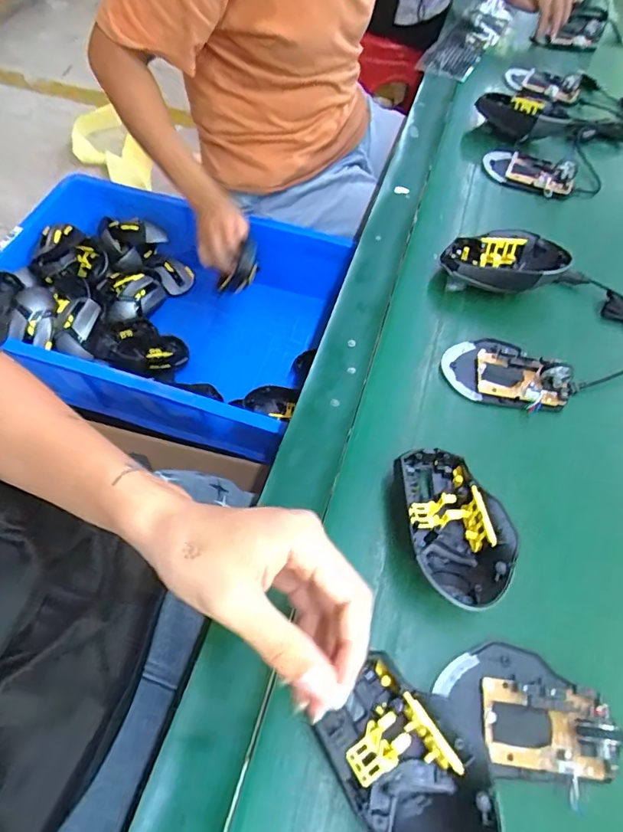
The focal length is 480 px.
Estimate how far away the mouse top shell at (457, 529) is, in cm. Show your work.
Edges: (443, 451), (480, 610)
Actual size ≈ 11.6 cm
Size in the image = √((480 − 443)² + (610 − 451)²) = 163 px
Depth = focal length × actual size / size in the image = 480 × 11.6 / 163 = 34.2 cm
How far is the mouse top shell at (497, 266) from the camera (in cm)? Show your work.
Edges: (439, 261), (571, 261)
Actual size ≈ 13.3 cm
Size in the image = 571 − 439 = 132 px
Depth = focal length × actual size / size in the image = 480 × 13.3 / 132 = 48.4 cm
